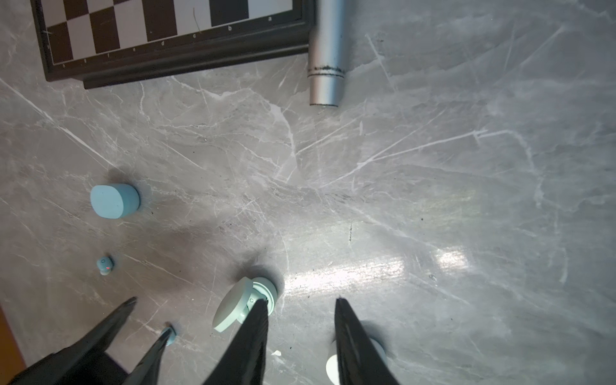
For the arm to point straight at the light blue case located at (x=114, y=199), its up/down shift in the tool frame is 4.7 centimetres down.
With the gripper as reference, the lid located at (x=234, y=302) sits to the left.
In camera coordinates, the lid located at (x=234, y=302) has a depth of 20.9 centimetres.
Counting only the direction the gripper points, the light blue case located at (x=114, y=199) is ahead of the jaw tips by 17.2 centimetres.
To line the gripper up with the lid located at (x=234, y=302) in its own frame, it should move 6.3 centimetres left and 10.1 centimetres down.
